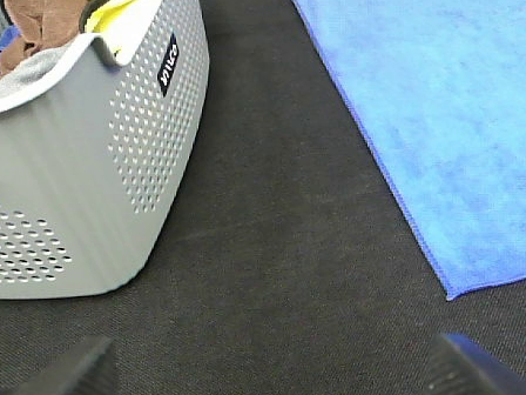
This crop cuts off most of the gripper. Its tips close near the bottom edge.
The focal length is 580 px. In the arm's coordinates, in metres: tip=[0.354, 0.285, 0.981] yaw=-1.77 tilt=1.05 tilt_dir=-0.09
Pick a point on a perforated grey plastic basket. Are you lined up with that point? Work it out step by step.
Perforated grey plastic basket: at (74, 203)
Going straight down, the gripper lands: below the picture
Error right in the picture ≈ -0.147 m
Error up in the picture ≈ 0.189 m
Picture right, in the arm's axes = (cos(yaw), sin(yaw)) = (cos(-1.77), sin(-1.77)) = (-0.198, -0.980)
Picture up, in the arm's axes = (-sin(yaw), cos(yaw)) = (0.980, -0.198)
Move = error right * picture right + error up * picture up = -0.147 * (-0.198, -0.980) + 0.189 * (0.980, -0.198) = (0.214, 0.107) m
New position = tip + move = (0.354, 0.285) + (0.214, 0.107) = (0.568, 0.392) m
Distance to move = sqrt(0.214^2 + 0.107^2) = 0.239 m
Lined up (within 0.02 m)? 0.239 >= 0.02, so no
